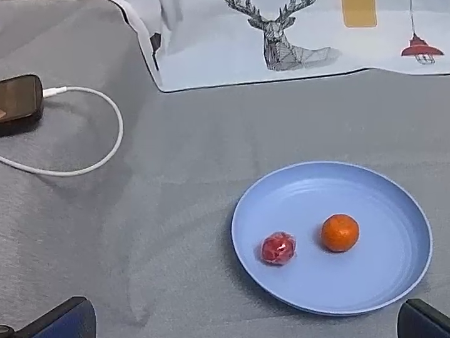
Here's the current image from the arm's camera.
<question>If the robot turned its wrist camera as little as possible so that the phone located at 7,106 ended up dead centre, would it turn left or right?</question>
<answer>Left</answer>
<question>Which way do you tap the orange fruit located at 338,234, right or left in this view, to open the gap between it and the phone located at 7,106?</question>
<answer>Right</answer>
